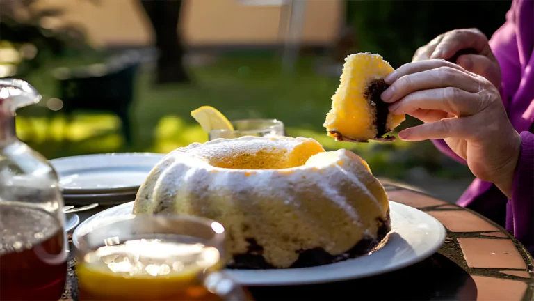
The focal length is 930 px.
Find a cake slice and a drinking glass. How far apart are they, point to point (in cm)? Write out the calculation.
Cake slice: at (361, 102), depth ≈ 86.6 cm
Drinking glass: at (249, 129), depth ≈ 106.6 cm
Difference in the image plane ≈ 11.0 cm
Depth difference = 106.6 - 86.6 = 20.0 cm
Total distance = √(difference in the image plane² + depth difference²) = √(11.0² + 20.0²) = 22.8 cm
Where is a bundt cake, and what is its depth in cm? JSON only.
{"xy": [273, 199], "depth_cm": 75.9}
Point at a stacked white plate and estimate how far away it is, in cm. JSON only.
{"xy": [103, 176], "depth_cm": 106.0}
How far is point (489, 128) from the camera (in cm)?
94.4
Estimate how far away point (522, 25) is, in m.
1.171
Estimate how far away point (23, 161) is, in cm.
70.7
